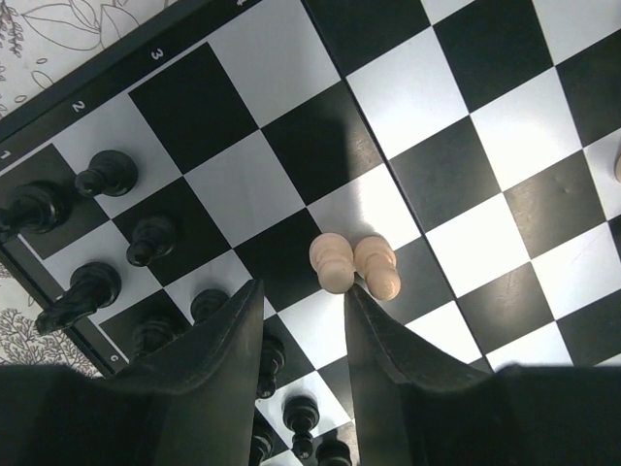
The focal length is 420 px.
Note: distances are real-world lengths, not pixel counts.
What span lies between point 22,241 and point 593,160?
8.25 inches

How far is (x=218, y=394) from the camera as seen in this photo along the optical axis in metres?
0.076

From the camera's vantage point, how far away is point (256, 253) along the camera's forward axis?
156 mm

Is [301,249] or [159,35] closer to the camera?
[159,35]

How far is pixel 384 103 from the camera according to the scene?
0.141 m

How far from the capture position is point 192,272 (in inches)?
6.20

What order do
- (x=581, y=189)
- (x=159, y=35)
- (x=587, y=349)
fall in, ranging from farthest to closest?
(x=587, y=349) > (x=581, y=189) > (x=159, y=35)

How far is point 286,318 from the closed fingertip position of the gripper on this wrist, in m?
0.023

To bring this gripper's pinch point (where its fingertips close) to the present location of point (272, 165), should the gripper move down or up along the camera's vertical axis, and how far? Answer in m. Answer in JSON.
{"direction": "up", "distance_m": 0.044}

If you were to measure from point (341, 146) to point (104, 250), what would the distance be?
0.095m

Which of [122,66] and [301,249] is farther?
[301,249]

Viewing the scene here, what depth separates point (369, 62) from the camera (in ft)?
0.448

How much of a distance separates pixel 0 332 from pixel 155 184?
0.352 ft

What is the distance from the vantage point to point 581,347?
176 mm

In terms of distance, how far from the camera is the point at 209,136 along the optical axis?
142mm

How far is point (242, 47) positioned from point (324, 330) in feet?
0.355

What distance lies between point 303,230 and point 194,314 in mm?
52

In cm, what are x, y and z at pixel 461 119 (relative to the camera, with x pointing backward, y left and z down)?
(-14.4, -5.2, -3.9)

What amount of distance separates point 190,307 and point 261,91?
8.3 centimetres

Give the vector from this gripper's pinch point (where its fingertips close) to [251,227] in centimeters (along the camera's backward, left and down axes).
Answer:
(-0.4, 2.0, -2.2)

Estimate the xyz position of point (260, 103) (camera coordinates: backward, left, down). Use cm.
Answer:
(-13.9, 1.7, -4.3)

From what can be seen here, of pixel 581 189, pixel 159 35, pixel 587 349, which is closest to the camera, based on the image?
pixel 159 35

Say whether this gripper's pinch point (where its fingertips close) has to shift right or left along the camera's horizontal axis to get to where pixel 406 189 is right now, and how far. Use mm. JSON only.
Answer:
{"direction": "right", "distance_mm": 36}

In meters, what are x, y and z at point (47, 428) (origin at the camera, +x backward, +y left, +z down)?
(-0.032, 0.021, 0.015)

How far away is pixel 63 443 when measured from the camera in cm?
3.5

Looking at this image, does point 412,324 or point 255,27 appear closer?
point 255,27

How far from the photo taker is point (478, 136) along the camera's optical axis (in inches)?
5.73
